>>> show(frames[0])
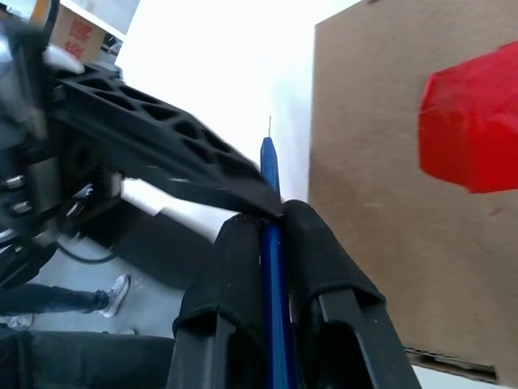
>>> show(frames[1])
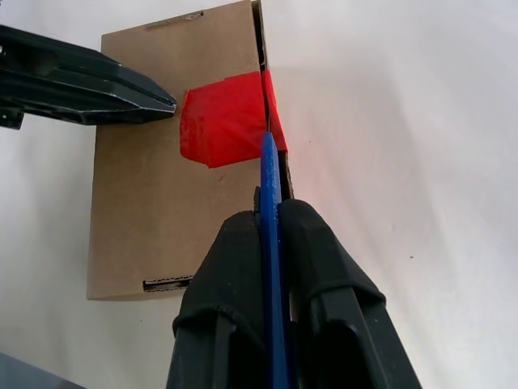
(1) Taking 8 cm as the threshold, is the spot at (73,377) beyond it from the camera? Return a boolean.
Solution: True
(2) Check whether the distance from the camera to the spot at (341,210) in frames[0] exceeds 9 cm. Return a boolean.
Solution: True
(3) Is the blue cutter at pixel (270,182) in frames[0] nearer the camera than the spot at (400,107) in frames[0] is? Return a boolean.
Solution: True
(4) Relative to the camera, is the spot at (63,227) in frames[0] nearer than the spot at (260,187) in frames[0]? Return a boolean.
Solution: False
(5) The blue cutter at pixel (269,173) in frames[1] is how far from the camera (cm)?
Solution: About 9.6 cm.
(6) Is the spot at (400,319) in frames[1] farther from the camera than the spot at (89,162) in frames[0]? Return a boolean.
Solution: True
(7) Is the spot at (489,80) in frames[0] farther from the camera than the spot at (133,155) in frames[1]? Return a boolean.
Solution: False
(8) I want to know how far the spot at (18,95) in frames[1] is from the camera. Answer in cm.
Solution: About 12.1 cm.
